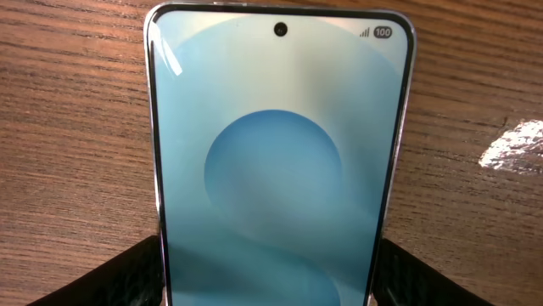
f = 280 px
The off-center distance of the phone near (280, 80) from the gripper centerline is 3 mm to the right.
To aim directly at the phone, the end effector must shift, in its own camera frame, up.
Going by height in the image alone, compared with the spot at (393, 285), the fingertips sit higher.
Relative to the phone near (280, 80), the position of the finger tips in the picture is lower.
